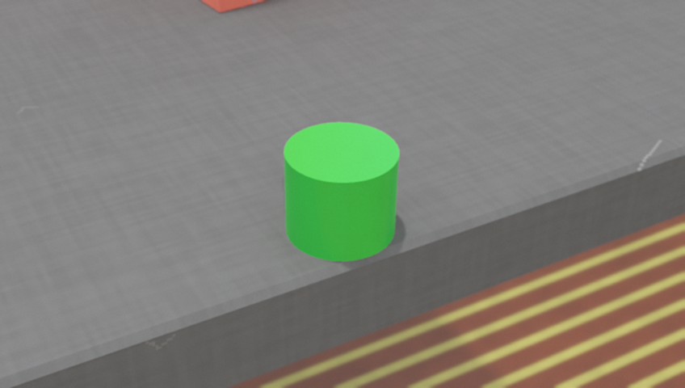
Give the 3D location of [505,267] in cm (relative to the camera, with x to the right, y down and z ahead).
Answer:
(5.0, 2.2, 29.1)

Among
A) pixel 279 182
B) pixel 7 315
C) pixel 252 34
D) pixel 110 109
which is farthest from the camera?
pixel 252 34

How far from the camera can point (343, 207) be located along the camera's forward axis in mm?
247

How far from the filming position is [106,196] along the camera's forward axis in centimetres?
28.2

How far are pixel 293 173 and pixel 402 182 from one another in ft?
0.169

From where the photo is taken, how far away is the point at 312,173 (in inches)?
9.70

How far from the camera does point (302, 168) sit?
248 millimetres

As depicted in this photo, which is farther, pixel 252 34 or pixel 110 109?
pixel 252 34

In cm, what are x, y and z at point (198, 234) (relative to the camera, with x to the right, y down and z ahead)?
(-4.0, 1.1, 26.7)

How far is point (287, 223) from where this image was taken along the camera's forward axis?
10.39 inches

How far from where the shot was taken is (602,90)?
0.342 meters

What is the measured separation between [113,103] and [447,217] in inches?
5.04

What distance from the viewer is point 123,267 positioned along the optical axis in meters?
0.254

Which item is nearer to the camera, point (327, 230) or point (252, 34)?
point (327, 230)

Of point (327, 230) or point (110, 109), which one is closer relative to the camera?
point (327, 230)

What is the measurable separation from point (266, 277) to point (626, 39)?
203 millimetres

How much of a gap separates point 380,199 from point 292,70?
0.115 metres

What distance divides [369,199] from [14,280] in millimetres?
95

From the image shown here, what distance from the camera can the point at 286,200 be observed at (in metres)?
0.260

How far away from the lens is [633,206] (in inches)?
12.20

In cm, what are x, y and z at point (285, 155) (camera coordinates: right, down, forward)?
(-1.5, -1.0, 25.3)

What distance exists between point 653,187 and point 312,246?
12.3 centimetres

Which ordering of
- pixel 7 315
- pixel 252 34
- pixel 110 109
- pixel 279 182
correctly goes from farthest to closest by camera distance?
pixel 252 34 > pixel 110 109 > pixel 279 182 > pixel 7 315
